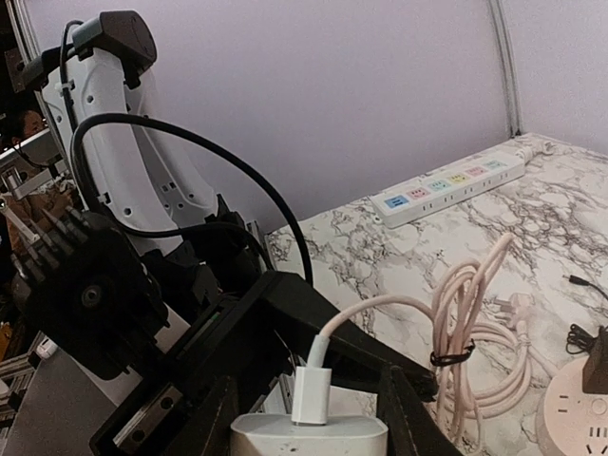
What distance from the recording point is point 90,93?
0.20 m

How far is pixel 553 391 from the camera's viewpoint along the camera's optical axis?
0.587 ft

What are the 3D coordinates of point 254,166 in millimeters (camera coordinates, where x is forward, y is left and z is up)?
(660, 86, 120)

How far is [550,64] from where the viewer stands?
52.7 centimetres

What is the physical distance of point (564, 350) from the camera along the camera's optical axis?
0.23m

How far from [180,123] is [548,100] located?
0.83m

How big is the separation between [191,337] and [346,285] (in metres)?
0.32

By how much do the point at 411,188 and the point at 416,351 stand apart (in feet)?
1.04

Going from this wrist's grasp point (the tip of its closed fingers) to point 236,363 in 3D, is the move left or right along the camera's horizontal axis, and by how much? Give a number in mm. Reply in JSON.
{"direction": "left", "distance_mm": 27}

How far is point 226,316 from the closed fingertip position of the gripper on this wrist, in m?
0.05

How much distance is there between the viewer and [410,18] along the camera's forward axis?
59.1 centimetres

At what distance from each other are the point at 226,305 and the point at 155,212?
0.438ft

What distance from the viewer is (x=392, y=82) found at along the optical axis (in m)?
0.64

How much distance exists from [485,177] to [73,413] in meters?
0.76

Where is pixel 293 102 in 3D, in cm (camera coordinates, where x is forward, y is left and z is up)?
(62.4, 0.7, 24.6)

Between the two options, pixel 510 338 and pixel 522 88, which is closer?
pixel 510 338

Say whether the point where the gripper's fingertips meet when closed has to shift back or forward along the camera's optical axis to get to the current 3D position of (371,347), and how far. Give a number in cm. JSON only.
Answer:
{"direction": "forward", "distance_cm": 2.1}

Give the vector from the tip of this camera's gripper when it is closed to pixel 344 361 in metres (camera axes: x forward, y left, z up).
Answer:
(0.043, -0.020, -0.009)

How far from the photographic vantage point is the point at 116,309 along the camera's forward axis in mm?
85

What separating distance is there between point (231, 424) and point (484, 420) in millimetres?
249

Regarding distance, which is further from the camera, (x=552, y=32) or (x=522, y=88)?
(x=522, y=88)

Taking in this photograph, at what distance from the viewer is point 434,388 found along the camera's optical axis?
0.346 ft

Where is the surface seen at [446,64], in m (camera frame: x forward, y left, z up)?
(0.648, -0.352, 0.377)

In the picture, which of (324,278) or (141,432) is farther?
(324,278)

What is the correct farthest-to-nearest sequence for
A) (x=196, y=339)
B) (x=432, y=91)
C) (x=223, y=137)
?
(x=432, y=91), (x=223, y=137), (x=196, y=339)

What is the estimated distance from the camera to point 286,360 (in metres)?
0.16

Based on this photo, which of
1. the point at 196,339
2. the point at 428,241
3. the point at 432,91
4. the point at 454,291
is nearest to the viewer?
the point at 454,291
